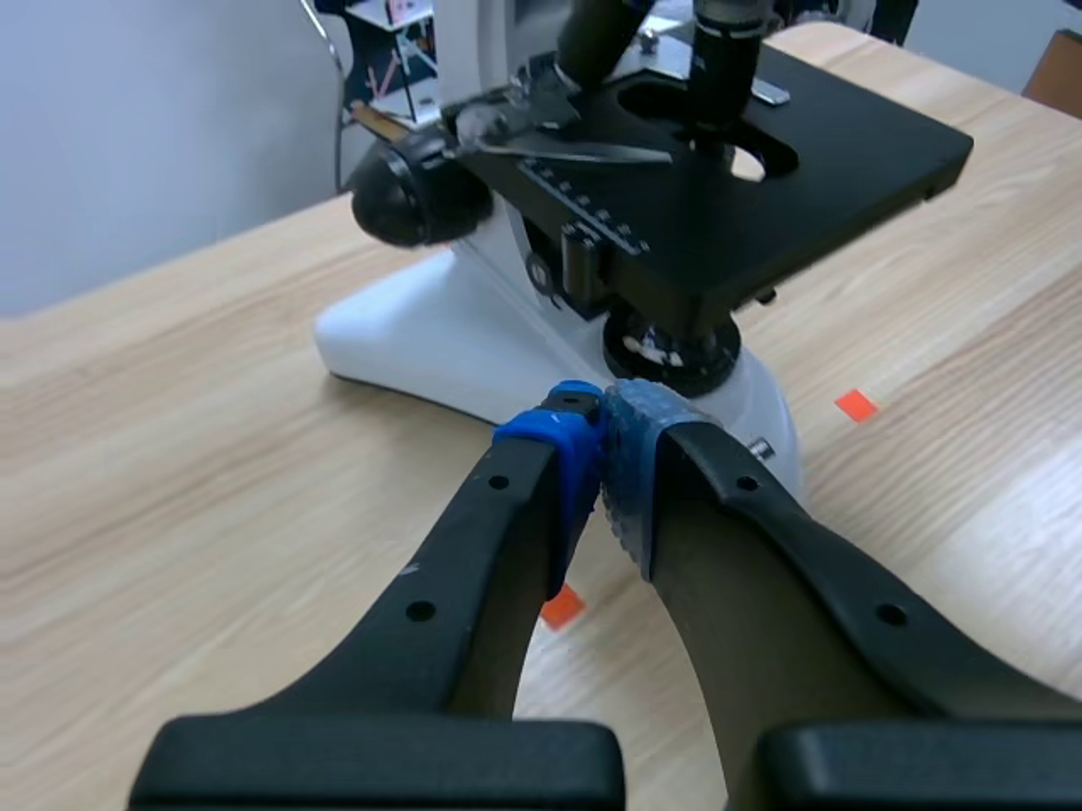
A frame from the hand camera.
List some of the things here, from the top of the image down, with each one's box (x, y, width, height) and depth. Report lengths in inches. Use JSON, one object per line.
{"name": "chair", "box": [298, 0, 136, 193], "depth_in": 50.2}
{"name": "orange tape square", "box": [835, 389, 44, 35], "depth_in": 15.5}
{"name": "orange tape square", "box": [541, 583, 44, 49], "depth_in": 12.6}

